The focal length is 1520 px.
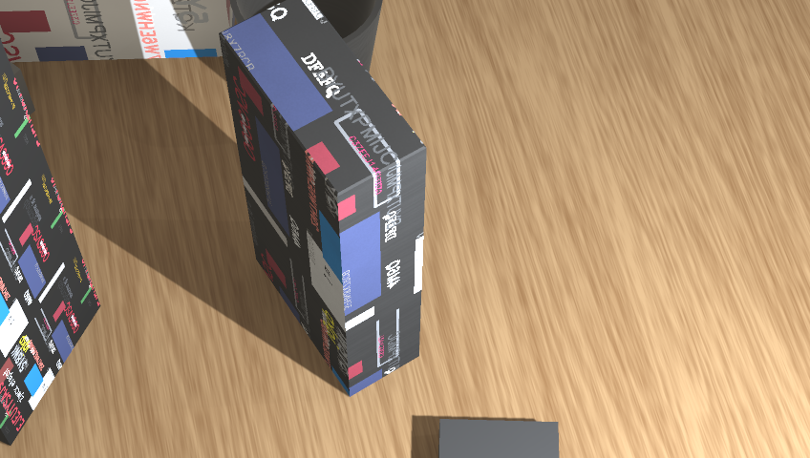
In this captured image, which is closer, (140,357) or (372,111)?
(372,111)

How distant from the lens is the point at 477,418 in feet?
2.279

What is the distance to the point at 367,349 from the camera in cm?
66.6

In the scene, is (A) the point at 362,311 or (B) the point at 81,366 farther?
(B) the point at 81,366

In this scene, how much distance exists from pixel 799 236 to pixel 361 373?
229 millimetres

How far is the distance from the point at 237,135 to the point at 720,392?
253 millimetres

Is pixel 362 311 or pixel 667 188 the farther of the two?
pixel 667 188

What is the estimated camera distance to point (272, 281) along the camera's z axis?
28.49 inches

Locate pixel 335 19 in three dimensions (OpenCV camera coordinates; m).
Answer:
(-0.035, -0.105, 0.763)

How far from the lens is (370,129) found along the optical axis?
0.554 metres

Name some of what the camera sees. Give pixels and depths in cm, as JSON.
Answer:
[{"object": "box", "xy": [330, 189], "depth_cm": 54.5}]

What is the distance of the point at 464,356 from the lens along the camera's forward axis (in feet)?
2.329

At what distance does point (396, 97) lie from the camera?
78.1 centimetres

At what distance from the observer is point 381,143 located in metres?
0.551

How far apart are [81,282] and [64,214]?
55 mm

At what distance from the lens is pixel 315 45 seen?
57.2 cm

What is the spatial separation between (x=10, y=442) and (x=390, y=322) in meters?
0.182

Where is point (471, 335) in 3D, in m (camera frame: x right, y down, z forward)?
(0.031, 0.050, 0.715)
